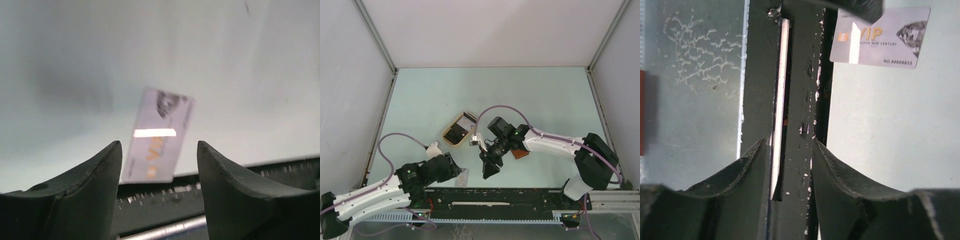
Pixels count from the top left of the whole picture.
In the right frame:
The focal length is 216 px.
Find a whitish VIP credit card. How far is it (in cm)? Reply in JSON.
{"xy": [879, 37], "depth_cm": 20.9}
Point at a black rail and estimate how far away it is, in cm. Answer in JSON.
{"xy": [797, 100], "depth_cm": 26.3}
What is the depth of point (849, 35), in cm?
22.6
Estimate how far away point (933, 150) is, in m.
0.187
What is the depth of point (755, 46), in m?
0.296
